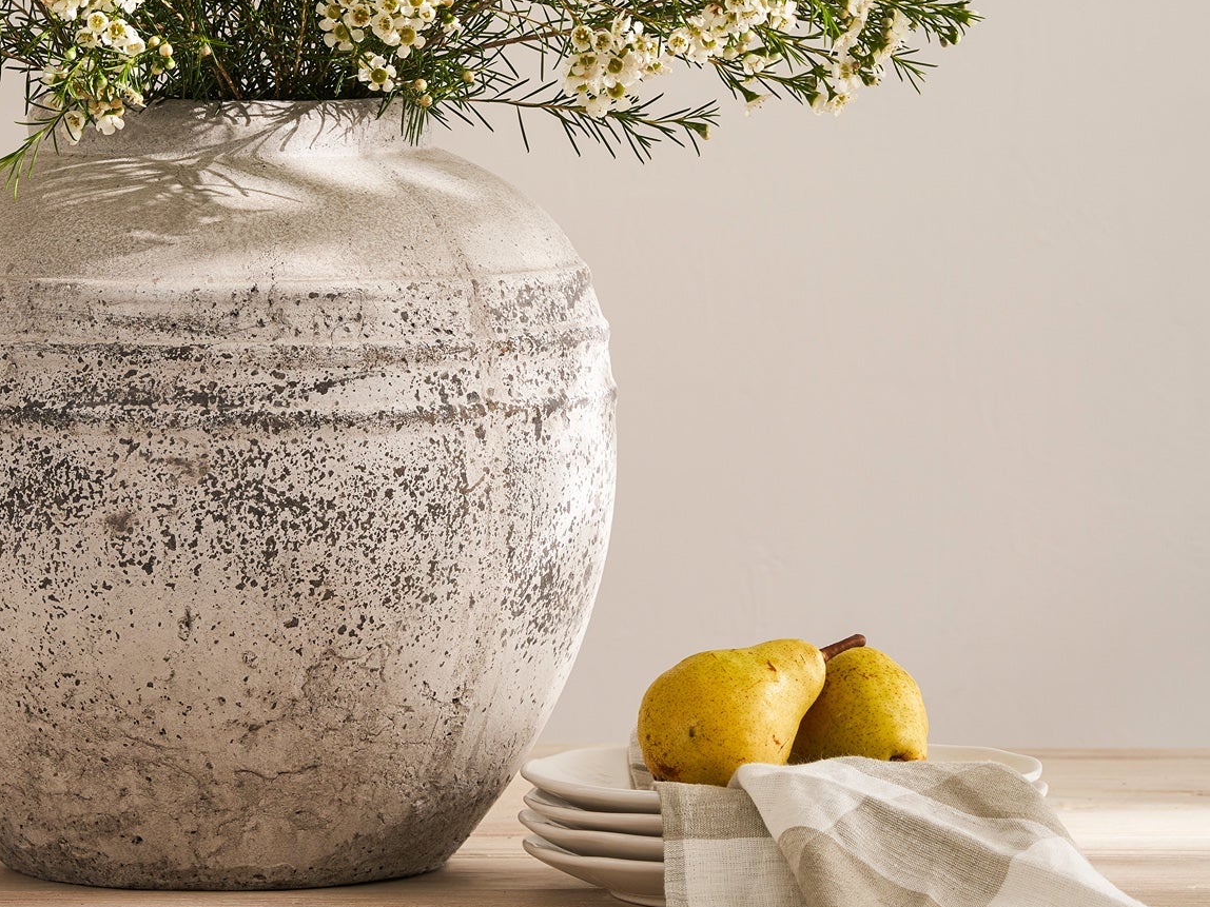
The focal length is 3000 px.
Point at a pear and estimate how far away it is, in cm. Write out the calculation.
Pixel: (729, 708)
Edges: (643, 753), (862, 641)
Apparent size = √((862 − 643)² + (753 − 641)²) = 246 px
Physical size ≈ 10.5 cm
Depth = focal length × physical size / apparent size = 3000 × 10.5 / 246 = 128.0 cm
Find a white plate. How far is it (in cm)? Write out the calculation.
Pixel: (617, 794)
Edges: (529, 780), (1034, 760)
Apparent size = √((1034 − 529)² + (780 − 760)²) = 505 px
Physical size ≈ 22.4 cm
Depth = focal length × physical size / apparent size = 3000 × 22.4 / 505 = 133.1 cm
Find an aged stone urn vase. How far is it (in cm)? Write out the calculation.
Pixel: (228, 494)
Edges: (103, 880), (352, 109)
Apparent size = √((352 − 103)² + (880 − 109)²) = 810 px
Physical size ≈ 33.4 cm
Depth = focal length × physical size / apparent size = 3000 × 33.4 / 810 = 123.7 cm
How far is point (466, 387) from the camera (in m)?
1.234
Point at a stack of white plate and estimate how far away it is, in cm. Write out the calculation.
Pixel: (627, 814)
Edges: (529, 829), (1038, 765)
Apparent size = √((1038 − 529)² + (829 − 765)²) = 513 px
Physical size ≈ 21.9 cm
Depth = focal length × physical size / apparent size = 3000 × 21.9 / 513 = 128.1 cm
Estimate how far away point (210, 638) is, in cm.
121.4
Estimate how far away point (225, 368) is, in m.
1.211
